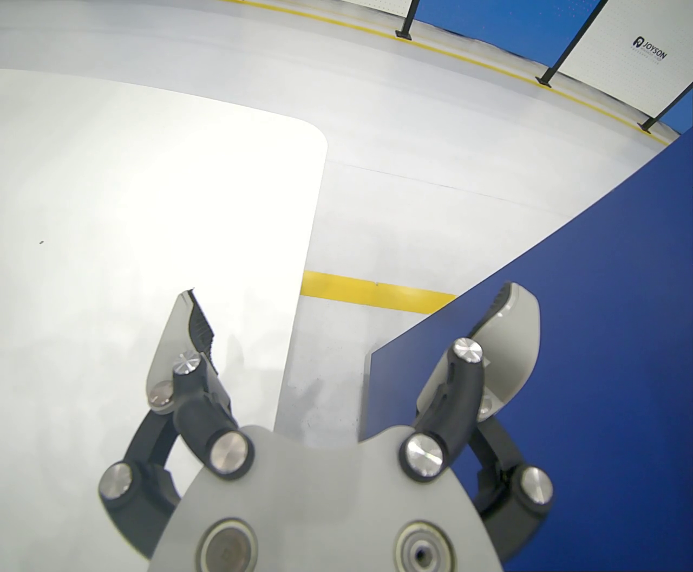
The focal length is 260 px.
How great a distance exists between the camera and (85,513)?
135 millimetres

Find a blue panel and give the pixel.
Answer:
[596,325]

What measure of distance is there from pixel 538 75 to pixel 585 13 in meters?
0.529

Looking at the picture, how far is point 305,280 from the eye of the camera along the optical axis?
0.895m

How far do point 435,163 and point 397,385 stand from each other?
3.883 ft

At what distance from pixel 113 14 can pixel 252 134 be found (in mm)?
2372

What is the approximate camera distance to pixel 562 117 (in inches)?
75.38

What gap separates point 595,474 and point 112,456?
0.298m

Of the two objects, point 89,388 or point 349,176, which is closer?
point 89,388

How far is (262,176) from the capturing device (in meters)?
0.290

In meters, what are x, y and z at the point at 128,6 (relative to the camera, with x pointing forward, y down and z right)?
(1.559, -1.848, -1.465)

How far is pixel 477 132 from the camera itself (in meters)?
1.541

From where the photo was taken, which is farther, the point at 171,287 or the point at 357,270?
the point at 357,270

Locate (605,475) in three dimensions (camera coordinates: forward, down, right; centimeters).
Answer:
(13.1, 11.7, 15.3)

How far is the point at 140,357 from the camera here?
18.4cm

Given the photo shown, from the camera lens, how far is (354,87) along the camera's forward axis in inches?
59.46

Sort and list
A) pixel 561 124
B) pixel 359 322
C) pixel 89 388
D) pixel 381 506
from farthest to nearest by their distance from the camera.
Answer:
pixel 561 124 > pixel 359 322 > pixel 89 388 > pixel 381 506

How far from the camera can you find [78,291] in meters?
0.195
